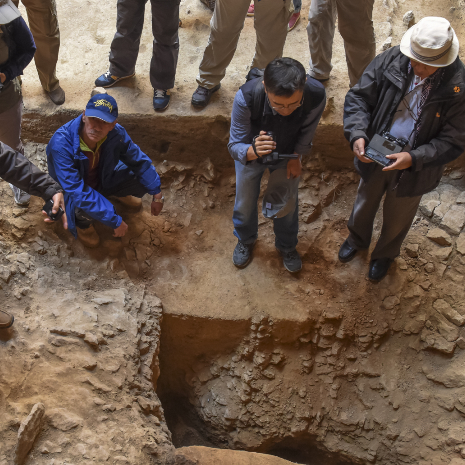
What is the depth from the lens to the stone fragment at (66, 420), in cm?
339.6
